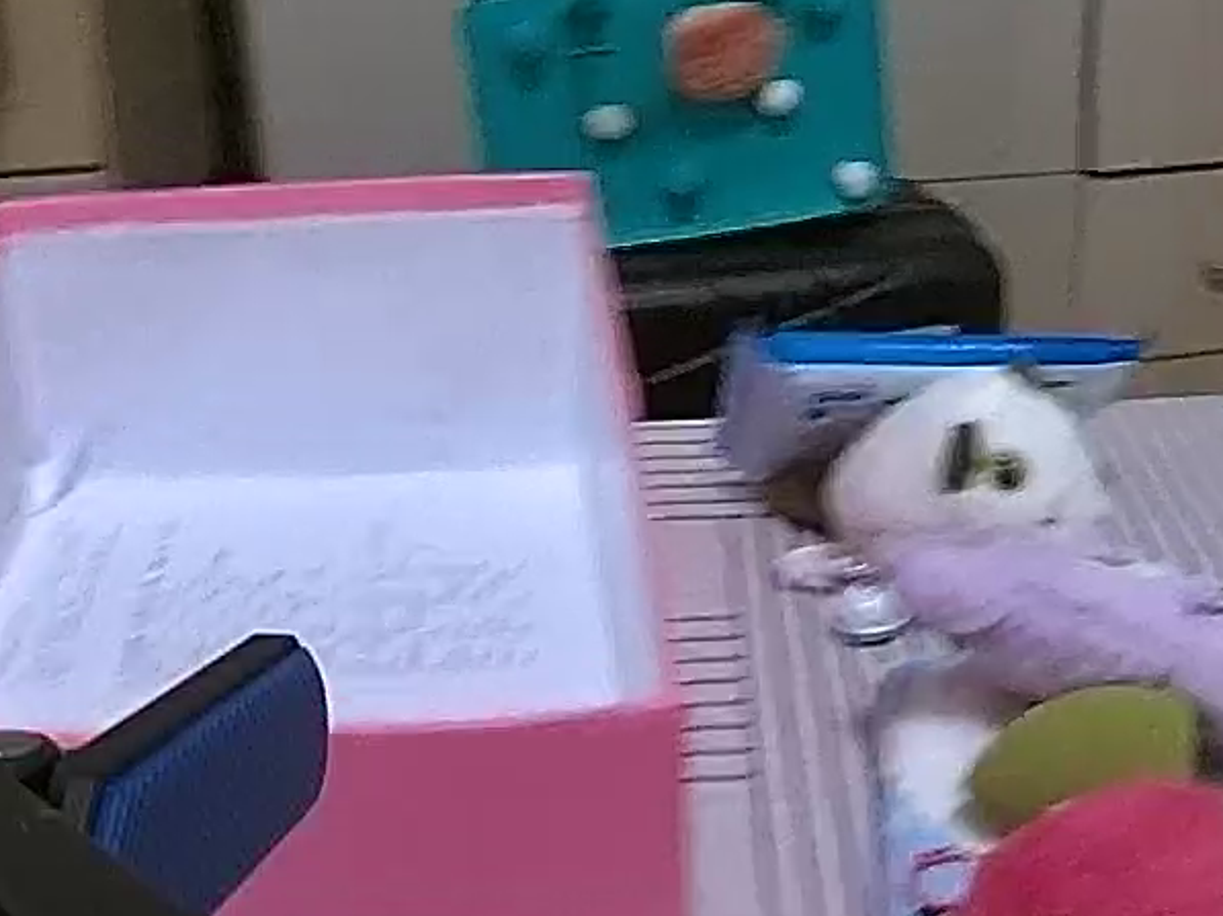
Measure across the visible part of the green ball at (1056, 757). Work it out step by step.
Actual span ~ 5.4 cm
Endpoints: (967, 786), (1198, 713)
Span in the image = sqrt((1198 - 967)**2 + (786 - 713)**2) = 242 px
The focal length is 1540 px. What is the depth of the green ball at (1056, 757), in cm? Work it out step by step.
Depth = focal length * actual span / span in the image = 1540 * 5.4 / 242 = 34.4 cm
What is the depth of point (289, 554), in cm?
47.6
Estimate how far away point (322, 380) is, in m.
0.506
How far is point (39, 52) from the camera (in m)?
1.253
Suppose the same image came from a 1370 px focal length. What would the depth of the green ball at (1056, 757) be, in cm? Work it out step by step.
Depth = focal length * actual span / span in the image = 1370 * 5.4 / 242 = 30.6 cm
